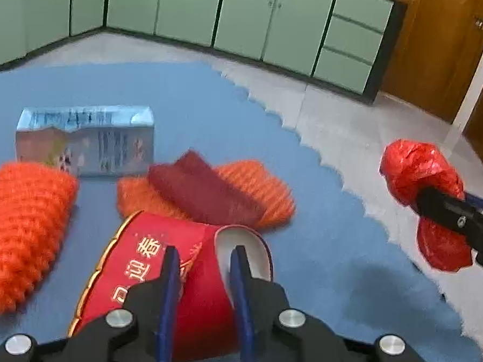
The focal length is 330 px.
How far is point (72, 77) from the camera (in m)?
0.41
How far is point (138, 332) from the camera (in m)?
0.07
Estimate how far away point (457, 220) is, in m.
0.14
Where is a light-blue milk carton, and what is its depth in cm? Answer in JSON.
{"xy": [84, 142], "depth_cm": 25.6}
